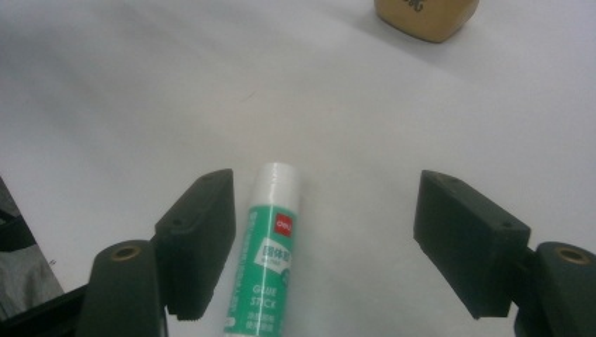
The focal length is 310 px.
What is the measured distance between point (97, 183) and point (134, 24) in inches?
6.65

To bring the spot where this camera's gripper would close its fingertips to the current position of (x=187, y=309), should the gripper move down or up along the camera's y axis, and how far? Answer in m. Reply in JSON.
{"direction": "down", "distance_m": 0.024}

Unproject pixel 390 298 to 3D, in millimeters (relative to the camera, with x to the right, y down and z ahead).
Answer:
(46, 64, 150)

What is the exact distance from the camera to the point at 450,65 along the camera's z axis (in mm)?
243

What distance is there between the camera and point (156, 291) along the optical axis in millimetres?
54

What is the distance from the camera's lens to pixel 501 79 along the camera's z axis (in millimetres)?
234

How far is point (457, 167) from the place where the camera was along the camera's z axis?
190 millimetres

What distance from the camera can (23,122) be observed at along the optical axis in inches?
8.42

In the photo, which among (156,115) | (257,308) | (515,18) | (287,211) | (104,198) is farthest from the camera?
(515,18)

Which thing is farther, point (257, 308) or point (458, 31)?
point (458, 31)

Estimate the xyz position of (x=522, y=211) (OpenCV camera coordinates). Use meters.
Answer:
(0.129, 0.024, 0.174)

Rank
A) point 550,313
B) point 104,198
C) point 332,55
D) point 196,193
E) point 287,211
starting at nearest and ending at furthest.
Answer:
1. point 550,313
2. point 196,193
3. point 287,211
4. point 104,198
5. point 332,55

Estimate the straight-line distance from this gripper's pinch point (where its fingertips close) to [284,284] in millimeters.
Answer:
50

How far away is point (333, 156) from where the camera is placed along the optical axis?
19.6 centimetres

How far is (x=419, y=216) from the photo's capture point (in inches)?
3.82

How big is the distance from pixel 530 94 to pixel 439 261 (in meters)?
0.208

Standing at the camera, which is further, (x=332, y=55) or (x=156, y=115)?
(x=332, y=55)

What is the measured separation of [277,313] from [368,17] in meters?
0.263

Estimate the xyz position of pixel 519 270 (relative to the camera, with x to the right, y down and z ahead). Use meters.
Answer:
(0.048, 0.022, 0.066)

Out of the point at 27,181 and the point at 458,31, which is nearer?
the point at 27,181

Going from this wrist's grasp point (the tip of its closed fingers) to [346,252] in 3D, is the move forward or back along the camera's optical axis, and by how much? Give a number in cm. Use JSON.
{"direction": "forward", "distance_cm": 5.0}

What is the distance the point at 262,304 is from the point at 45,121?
0.207 metres

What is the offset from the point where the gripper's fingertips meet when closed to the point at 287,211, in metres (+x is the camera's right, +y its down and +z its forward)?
(-0.014, 0.012, 0.037)

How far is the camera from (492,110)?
216 millimetres

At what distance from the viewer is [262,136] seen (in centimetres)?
20.5

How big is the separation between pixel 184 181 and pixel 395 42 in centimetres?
20.6

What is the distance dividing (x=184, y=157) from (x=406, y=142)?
0.477 ft
